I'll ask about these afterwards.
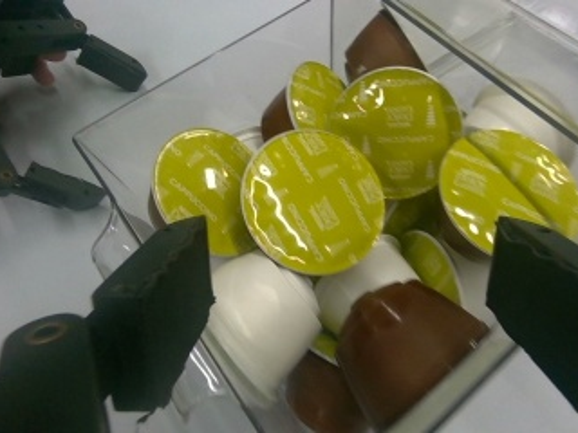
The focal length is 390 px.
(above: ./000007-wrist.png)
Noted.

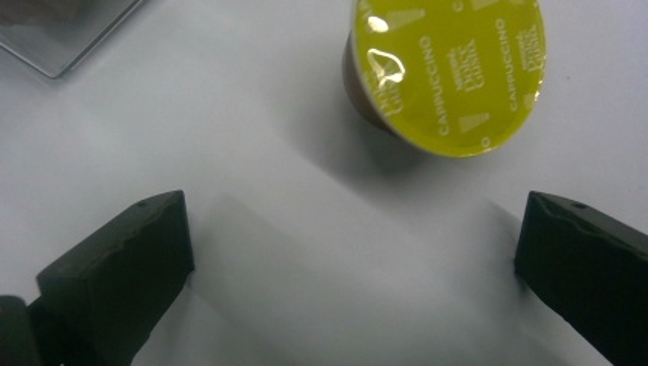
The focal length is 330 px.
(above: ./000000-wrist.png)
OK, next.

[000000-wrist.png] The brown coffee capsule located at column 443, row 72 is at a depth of 7.6 cm.
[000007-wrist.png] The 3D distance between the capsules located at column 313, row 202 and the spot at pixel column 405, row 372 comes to 6.3 cm.
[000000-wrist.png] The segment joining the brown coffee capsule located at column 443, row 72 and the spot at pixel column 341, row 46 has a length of 5.1 cm.
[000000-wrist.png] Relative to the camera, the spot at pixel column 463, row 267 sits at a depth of 9.6 cm.
